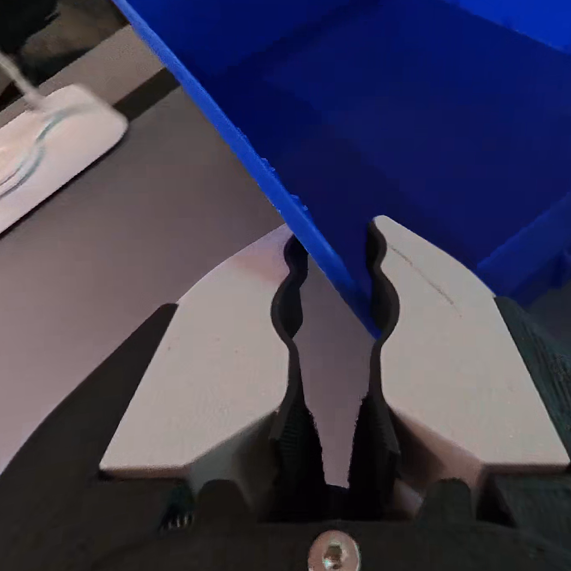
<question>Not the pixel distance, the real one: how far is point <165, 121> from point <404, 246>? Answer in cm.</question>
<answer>35cm.</answer>
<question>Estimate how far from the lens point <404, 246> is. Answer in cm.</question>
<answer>11cm.</answer>
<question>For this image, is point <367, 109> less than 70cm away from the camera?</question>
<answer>Yes.</answer>
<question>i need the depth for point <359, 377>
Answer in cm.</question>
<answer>22cm.</answer>
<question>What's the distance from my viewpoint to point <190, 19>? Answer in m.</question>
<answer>0.30m.</answer>
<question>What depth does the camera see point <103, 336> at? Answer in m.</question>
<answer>0.29m.</answer>
